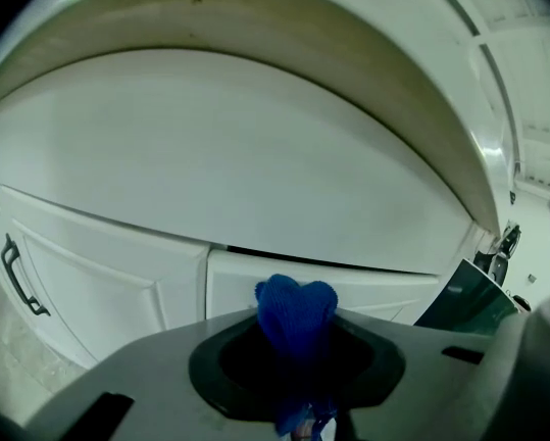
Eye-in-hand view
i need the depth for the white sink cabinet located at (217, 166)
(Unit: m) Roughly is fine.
0.07 m.
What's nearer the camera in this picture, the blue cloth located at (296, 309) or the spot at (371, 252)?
The blue cloth located at (296, 309).
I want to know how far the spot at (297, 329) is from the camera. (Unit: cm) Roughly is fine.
7 cm.
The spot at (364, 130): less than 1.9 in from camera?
Nope.
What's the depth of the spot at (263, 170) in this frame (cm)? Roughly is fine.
7 cm.
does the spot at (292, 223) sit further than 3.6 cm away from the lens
Yep.
